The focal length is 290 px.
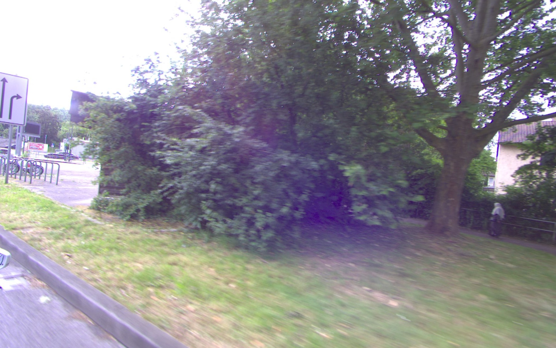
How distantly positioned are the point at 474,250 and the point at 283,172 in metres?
5.71

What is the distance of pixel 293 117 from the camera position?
7.88m

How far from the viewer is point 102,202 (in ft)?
22.9

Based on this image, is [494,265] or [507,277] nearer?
[507,277]

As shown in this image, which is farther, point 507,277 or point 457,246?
point 457,246

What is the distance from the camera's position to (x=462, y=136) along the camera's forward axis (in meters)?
9.45

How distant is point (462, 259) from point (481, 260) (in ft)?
1.86

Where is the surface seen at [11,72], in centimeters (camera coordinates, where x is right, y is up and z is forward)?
(-912, 358, 974)

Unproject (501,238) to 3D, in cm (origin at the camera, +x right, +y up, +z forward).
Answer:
(1020, -250, 1314)

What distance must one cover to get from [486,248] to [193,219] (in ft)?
27.1

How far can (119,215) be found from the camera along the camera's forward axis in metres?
6.51

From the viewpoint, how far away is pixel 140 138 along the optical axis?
7.28m

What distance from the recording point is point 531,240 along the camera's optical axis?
14.0m

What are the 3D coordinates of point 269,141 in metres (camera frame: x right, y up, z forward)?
(-0.27, 1.04, 7.73)

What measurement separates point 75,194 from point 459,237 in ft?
41.6

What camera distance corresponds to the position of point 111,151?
7.83 m

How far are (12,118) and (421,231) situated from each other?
14.3 m

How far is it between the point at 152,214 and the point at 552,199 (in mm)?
18108

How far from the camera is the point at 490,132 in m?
9.50

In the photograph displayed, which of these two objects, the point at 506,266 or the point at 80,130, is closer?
the point at 506,266

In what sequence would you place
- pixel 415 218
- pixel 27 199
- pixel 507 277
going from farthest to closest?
pixel 415 218, pixel 27 199, pixel 507 277

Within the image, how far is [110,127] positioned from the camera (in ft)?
20.5

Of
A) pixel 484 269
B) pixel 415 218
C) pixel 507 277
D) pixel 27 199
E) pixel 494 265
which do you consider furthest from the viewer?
pixel 415 218
